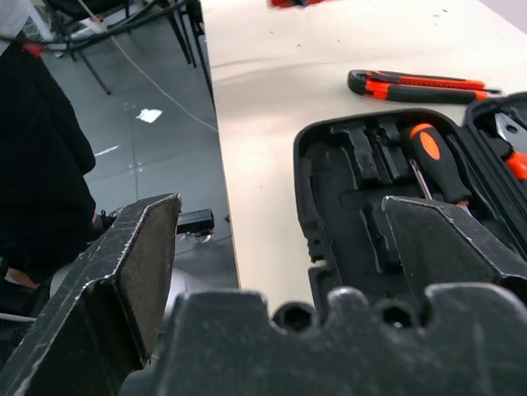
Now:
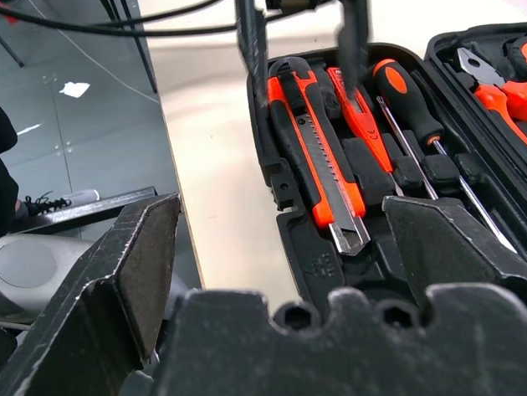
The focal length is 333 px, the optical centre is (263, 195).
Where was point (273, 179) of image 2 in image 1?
[308, 235]
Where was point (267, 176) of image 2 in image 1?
[304, 231]
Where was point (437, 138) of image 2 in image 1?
[465, 203]
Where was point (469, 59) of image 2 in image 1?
[507, 126]
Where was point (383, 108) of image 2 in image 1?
[415, 171]
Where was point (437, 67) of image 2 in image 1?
[472, 134]
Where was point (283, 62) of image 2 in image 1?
[328, 125]
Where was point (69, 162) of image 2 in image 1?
[139, 180]
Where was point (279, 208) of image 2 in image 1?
[312, 260]
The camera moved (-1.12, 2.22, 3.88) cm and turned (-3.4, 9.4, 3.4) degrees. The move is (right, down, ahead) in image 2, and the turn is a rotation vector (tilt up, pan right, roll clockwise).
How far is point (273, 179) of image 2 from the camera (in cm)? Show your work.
In image 1: (308, 235)
Lens distortion: small
With the camera's turn undone = (308, 235) rotated by (3.4, -9.4, -3.4) degrees = (255, 214)
Parallax in y = 214 - 179 = 35 px
Pixels from centre = 214 - 195 = 19 px
Depth = (focal length * move down - pixels from centre * move ahead) / parallax = (333 * 2.22 - 19 * 3.88) / 35 = (739.26 - 73.72) / 35 = 665.54 / 35 = 19.0 cm
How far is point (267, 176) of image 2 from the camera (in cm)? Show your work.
In image 1: (304, 231)
Lens distortion: small
With the camera's turn undone = (304, 231) rotated by (3.4, -9.4, -3.4) degrees = (251, 210)
Parallax in y = 210 - 176 = 34 px
Pixels from centre = 210 - 195 = 15 px
Depth = (focal length * move down - pixels from centre * move ahead) / parallax = (333 * 2.22 - 15 * 3.88) / 34 = (739.26 - 58.2) / 34 = 681.06 / 34 = 20.0 cm
